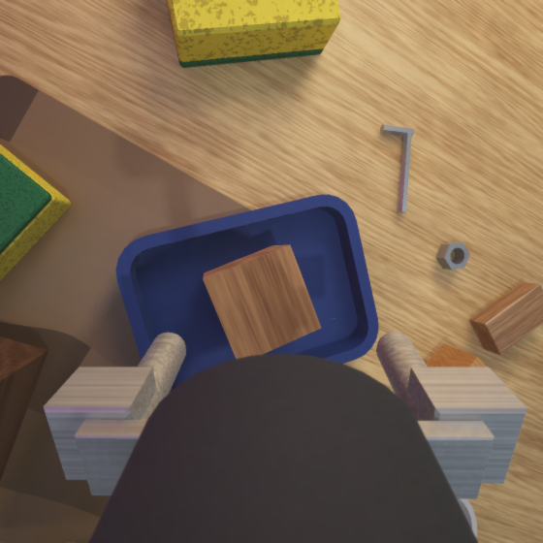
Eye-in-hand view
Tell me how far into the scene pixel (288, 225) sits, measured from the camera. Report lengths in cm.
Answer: 23.4 cm or so.
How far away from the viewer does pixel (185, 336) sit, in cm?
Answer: Somewhere near 22.6 cm.
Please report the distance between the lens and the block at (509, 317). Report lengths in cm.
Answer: 25.9 cm from the camera.
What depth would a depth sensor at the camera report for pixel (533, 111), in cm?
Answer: It's 27.1 cm away.
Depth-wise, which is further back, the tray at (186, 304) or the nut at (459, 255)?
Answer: The nut, it's more distant.
